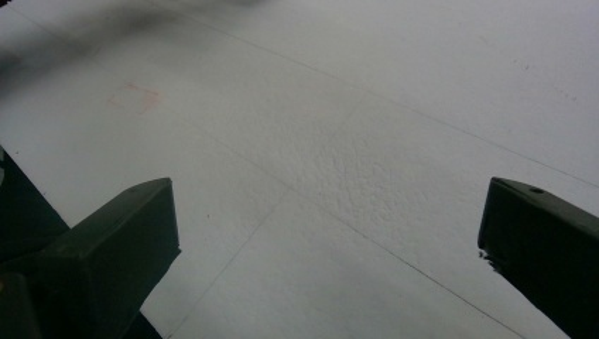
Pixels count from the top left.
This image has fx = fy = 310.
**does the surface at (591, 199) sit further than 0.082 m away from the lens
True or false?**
True.

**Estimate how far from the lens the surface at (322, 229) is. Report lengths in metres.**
0.180 m.

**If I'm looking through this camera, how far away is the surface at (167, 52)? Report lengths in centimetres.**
28.7 cm.

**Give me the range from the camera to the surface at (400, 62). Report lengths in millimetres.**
233 mm.

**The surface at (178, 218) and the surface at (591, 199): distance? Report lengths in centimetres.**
23.8 cm.

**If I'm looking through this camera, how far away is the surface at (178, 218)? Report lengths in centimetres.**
20.0 cm.

